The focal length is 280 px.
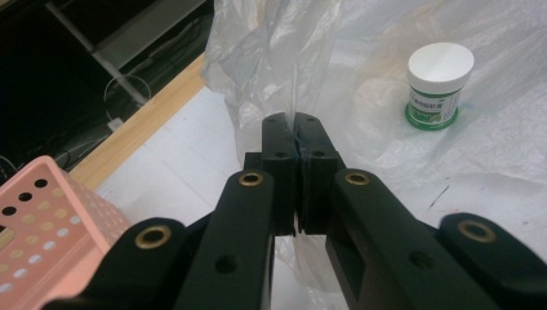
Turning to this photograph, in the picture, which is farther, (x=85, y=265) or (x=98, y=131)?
(x=98, y=131)

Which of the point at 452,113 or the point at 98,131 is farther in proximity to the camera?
the point at 98,131

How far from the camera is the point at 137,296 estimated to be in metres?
0.05

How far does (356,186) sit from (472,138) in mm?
186

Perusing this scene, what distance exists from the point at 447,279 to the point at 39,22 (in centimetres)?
160.9

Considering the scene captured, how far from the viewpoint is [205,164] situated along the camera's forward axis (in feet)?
0.93

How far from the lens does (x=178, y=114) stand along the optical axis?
345mm

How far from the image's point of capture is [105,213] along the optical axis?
0.744 feet

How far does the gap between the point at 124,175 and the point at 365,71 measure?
0.28 meters

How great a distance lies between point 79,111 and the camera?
59.45 inches

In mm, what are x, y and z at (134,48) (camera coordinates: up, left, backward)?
(564, 732, -1464)

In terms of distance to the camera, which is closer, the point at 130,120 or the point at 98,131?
the point at 130,120

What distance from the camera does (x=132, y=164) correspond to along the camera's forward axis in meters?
0.32

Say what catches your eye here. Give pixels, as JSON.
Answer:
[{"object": "plastic bag", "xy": [278, 58]}]

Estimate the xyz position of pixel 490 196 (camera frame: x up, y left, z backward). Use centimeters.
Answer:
(-2.8, -14.6, -18.7)

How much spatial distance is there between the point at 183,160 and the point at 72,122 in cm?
161.9

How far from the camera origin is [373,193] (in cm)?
7.2

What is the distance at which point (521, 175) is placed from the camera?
188 mm
